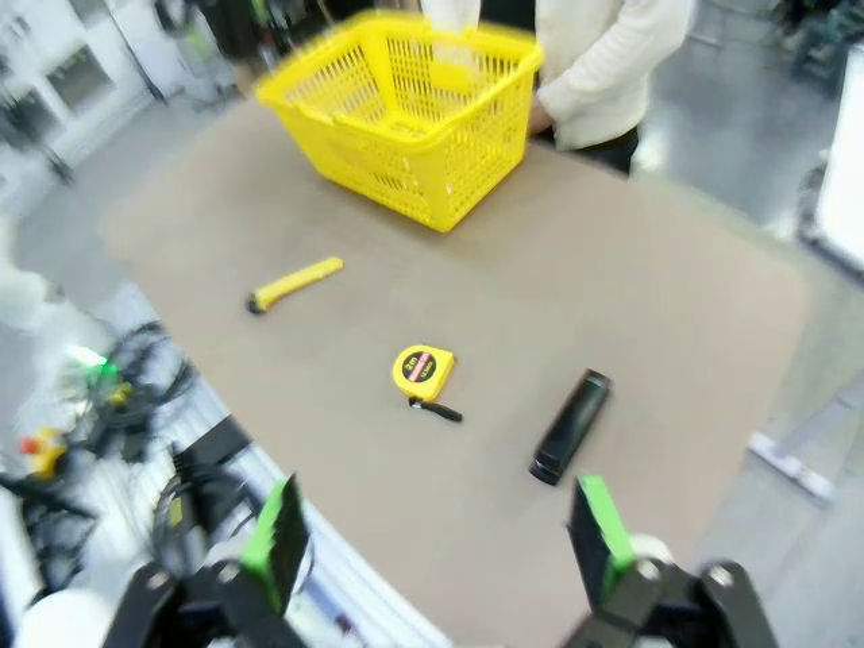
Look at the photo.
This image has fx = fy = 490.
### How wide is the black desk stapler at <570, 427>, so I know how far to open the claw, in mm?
Close to 35 mm.

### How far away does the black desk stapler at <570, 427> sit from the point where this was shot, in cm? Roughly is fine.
It's 44 cm away.

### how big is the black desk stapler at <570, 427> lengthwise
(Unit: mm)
It's 121 mm long.

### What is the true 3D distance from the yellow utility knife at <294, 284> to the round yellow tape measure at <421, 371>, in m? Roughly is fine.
approx 0.24 m

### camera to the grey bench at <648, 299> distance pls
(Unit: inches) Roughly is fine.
Close to 21 in.

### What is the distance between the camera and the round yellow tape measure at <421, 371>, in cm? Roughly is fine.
Maybe 53 cm.

